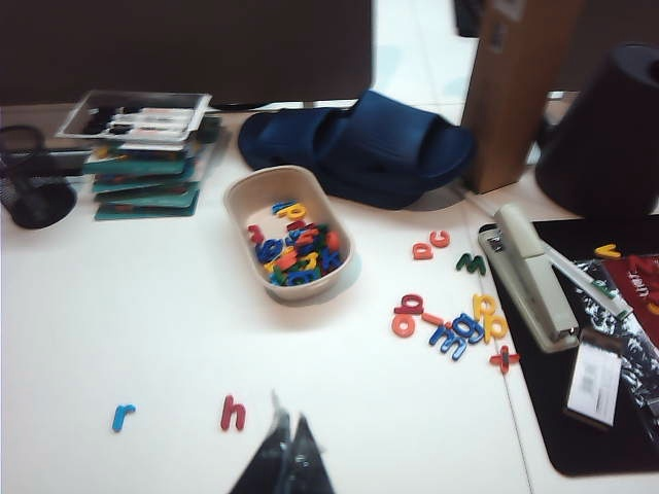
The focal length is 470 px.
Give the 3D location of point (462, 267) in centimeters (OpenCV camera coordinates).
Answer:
(14.6, 2.5, 53.7)

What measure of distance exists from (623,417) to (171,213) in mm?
542

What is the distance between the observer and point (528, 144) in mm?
575

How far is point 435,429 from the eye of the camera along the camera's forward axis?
0.42 metres

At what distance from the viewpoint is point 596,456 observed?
399 mm

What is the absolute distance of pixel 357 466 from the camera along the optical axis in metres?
0.41

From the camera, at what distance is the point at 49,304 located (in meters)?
0.53

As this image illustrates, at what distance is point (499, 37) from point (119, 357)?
50.4cm

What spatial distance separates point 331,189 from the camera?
610 millimetres

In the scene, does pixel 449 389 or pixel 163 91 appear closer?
pixel 449 389

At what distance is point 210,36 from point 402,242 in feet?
1.22

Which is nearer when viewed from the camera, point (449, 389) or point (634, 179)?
point (449, 389)

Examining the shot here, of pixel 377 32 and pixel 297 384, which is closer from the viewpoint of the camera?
pixel 297 384

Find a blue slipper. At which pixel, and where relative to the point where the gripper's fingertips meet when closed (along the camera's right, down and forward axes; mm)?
(360, 143), offset (38, -155, 446)

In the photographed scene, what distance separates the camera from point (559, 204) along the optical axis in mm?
596

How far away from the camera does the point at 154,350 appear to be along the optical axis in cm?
48.5

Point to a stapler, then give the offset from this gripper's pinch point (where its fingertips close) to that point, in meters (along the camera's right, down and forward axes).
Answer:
[530, 272], offset (0.204, -0.011, 0.372)

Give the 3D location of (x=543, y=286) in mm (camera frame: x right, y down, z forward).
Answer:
(203, 40, 460)

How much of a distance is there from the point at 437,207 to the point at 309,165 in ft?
0.56
